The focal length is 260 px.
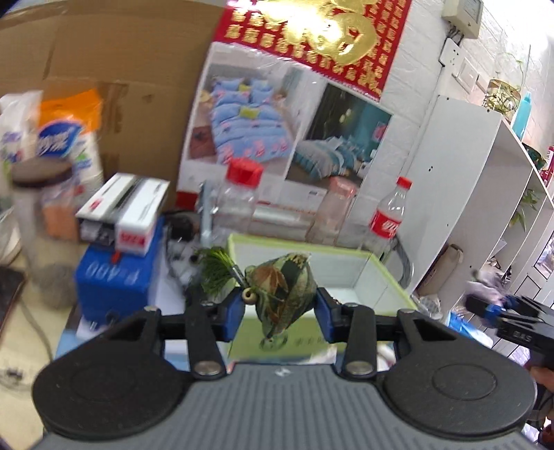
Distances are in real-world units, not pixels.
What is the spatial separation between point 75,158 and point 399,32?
690 millimetres

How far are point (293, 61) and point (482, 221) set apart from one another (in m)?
0.735

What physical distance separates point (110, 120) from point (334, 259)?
48.8cm

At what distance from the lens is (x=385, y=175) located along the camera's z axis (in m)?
0.612

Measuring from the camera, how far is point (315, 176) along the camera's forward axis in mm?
547

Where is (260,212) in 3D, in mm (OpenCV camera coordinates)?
(-45, -33, 480)

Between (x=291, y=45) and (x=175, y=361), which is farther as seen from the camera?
(x=291, y=45)

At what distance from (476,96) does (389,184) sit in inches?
16.91

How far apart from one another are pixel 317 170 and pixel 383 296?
29.1 cm

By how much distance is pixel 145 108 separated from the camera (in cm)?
37.2

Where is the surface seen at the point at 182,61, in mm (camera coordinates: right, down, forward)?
(-176, -290, 348)

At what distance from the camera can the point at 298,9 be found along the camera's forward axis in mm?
343

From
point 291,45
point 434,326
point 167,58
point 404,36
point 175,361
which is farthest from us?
point 404,36

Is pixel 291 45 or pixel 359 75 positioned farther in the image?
pixel 359 75

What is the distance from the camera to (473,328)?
41.6 cm

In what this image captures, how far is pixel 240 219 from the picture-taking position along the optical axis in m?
0.411

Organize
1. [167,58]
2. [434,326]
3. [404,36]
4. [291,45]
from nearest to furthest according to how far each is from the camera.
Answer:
[434,326] → [167,58] → [291,45] → [404,36]

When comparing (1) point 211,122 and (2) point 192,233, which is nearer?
(1) point 211,122

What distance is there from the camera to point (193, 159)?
0.435 metres

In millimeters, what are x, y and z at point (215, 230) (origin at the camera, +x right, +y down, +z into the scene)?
(-113, 0, 411)

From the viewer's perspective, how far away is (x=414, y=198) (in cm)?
58.1

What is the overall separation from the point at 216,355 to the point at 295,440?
3.6 centimetres

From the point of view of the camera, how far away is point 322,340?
0.322 m
